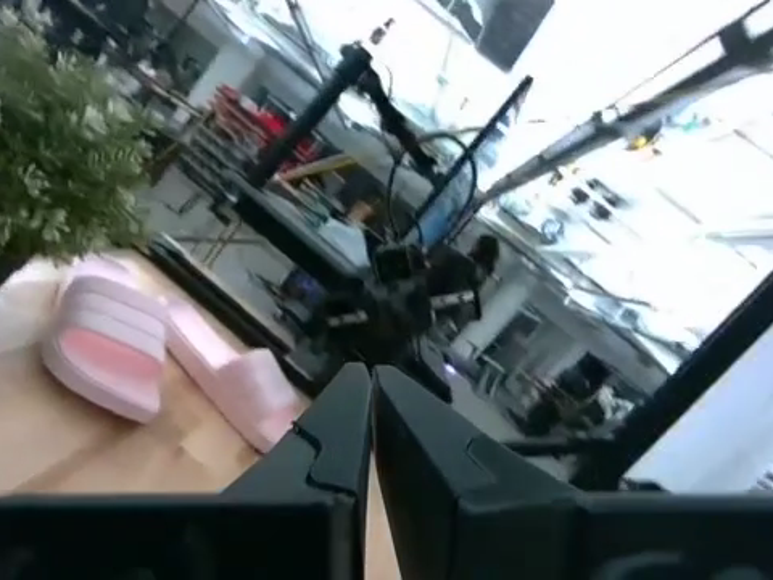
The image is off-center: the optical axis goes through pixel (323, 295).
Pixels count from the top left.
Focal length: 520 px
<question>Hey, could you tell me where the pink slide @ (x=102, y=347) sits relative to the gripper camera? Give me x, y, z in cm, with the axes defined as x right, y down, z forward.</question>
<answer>(-18.2, 4.3, 42.9)</answer>
